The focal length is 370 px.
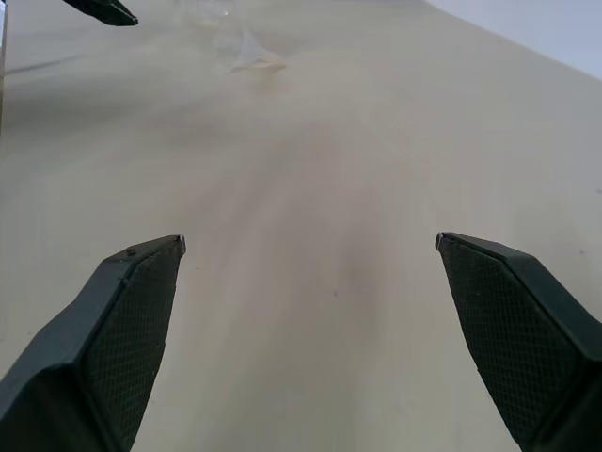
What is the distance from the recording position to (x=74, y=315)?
0.061 m

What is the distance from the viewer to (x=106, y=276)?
2.74 inches

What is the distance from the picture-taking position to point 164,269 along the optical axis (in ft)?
0.288

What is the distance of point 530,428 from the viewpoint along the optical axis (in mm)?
65

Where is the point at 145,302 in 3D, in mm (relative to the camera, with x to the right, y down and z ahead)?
(-31, 16, 75)

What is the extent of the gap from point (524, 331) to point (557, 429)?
0.016 m

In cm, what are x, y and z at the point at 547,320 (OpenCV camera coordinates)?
(4.2, 1.6, 6.2)

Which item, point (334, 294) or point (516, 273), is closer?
point (516, 273)

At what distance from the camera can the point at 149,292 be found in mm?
78

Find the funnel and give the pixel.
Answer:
(246,51)

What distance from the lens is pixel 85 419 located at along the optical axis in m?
0.059

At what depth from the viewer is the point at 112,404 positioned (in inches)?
2.45

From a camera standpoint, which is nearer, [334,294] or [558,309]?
[558,309]

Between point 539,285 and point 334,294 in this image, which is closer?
point 539,285

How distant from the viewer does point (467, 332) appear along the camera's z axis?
86mm

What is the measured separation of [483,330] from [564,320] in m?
0.020

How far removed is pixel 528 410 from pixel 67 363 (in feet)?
0.253

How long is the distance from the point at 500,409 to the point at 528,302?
0.024 meters
